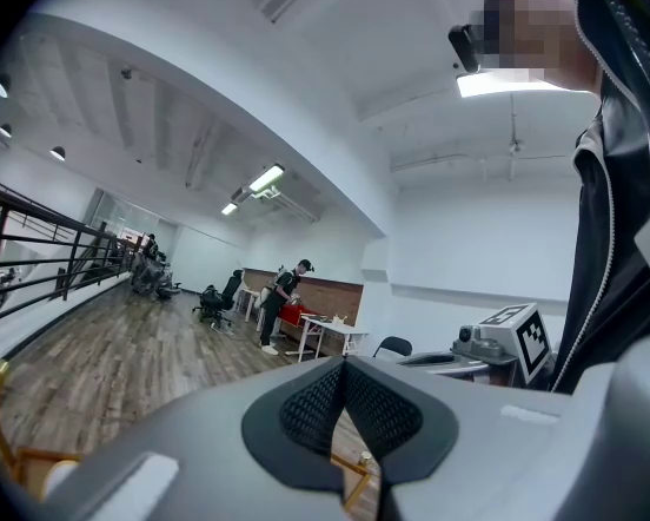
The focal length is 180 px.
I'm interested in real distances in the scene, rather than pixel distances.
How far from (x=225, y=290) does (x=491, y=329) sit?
13.529 feet

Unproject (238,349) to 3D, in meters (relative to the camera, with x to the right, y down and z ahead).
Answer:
(-1.312, 1.305, 2.352)

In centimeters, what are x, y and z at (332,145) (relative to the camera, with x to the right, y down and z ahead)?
(6.1, -118.2, 165.9)

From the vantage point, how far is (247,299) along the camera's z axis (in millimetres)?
5008

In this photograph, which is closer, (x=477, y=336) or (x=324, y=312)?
(x=477, y=336)

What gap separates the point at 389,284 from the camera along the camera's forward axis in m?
2.382

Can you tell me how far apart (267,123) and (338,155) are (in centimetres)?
80.6

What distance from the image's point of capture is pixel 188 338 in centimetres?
208.2

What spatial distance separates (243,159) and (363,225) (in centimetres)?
303.5

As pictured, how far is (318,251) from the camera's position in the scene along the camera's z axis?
3.767 meters

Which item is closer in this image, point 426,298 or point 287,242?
point 426,298

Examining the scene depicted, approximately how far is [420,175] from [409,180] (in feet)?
0.724

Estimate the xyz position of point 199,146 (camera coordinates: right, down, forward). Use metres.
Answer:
(-2.724, -2.453, 3.089)

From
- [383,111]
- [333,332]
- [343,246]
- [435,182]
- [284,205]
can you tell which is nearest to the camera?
[383,111]

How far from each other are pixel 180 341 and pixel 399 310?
2.994 meters

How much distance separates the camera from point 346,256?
3.220 meters

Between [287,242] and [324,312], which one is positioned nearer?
[324,312]

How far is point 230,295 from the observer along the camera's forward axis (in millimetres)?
3437

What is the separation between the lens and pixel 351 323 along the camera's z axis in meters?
2.775

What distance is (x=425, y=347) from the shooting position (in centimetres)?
182.2

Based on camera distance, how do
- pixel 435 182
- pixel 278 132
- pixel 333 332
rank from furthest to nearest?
pixel 333 332 > pixel 435 182 > pixel 278 132

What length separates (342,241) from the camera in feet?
11.199

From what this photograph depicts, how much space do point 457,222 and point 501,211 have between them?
0.590 m
